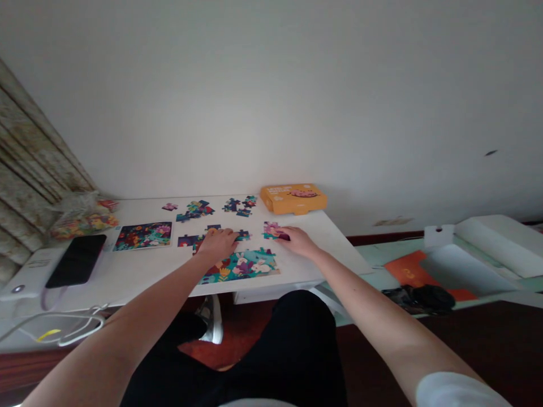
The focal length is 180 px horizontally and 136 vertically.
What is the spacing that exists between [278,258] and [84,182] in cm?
69.6

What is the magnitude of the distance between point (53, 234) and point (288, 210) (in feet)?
2.41

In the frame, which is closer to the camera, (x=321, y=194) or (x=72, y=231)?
(x=72, y=231)

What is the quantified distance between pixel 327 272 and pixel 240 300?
531mm

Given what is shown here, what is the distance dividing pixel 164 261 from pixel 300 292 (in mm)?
498

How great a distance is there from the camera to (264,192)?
2.302 ft

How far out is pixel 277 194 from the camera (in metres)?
0.68

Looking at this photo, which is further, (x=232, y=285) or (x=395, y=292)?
(x=395, y=292)

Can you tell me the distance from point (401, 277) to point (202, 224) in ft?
2.81

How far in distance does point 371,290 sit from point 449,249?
0.64m

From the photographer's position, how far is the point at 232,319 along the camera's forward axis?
1409mm

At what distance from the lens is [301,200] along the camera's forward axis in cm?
69.4

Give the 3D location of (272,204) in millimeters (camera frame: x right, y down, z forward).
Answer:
(0, 4, 645)

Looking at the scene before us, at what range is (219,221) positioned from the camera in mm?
593

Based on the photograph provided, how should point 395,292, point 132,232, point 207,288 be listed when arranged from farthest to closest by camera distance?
point 395,292 → point 132,232 → point 207,288

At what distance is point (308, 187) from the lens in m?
0.76

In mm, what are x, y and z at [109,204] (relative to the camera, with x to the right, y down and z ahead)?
(-570, 6, 530)

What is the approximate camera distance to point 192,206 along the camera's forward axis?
0.62 metres

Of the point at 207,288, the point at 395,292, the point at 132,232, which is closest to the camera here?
the point at 207,288

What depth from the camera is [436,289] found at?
558 millimetres

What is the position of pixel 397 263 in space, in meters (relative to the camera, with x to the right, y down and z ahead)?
(0.502, 0.327, 0.826)

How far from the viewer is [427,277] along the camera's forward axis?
0.77 m

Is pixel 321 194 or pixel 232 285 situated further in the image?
pixel 321 194
